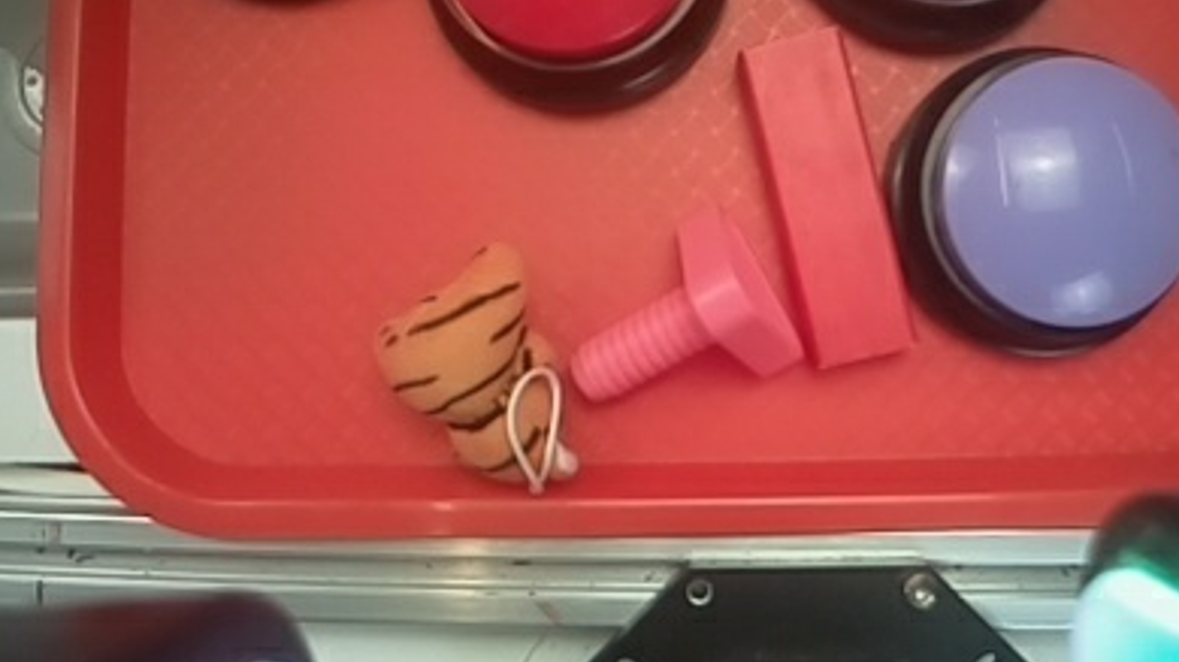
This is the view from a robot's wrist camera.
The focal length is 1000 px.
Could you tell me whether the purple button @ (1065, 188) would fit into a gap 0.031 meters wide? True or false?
False

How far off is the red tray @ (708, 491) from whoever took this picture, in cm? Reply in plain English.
Along the camera's viewing axis, the red tray @ (708, 491) is 28.4 centimeters out.

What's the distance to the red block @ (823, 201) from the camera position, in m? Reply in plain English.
The red block @ (823, 201) is at a depth of 0.283 meters.

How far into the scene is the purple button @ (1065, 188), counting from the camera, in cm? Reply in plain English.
The z-distance from the camera to the purple button @ (1065, 188) is 26.1 centimeters.

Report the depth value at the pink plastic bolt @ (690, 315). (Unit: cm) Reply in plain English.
The pink plastic bolt @ (690, 315) is at a depth of 28.2 centimeters.

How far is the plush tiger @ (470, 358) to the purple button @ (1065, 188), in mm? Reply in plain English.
The real-world distance between the plush tiger @ (470, 358) and the purple button @ (1065, 188) is approximately 167 millimeters.

